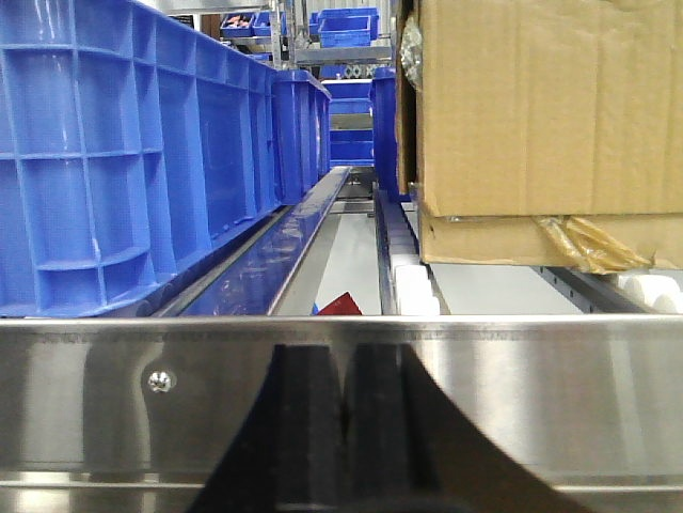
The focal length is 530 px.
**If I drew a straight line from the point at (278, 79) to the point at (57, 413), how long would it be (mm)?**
approximately 529 mm

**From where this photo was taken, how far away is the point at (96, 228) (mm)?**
approximately 271 mm

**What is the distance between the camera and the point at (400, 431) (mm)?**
approximately 83 mm

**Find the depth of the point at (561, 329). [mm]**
approximately 213 mm

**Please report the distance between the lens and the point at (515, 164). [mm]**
approximately 340 mm

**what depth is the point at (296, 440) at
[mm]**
approximately 79 mm

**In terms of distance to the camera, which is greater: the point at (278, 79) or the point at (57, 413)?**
the point at (278, 79)

